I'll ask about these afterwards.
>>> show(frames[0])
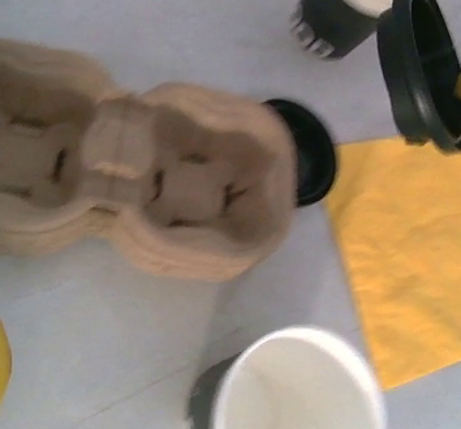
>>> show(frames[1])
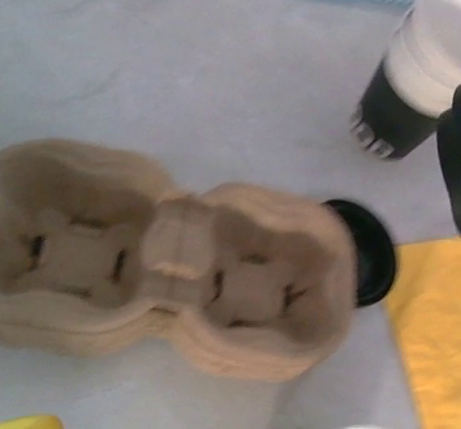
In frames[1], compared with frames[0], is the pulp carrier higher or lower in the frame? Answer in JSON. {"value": "lower"}
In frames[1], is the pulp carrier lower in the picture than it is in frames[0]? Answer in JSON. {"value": "yes"}
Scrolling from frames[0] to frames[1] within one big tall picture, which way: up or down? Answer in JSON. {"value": "up"}
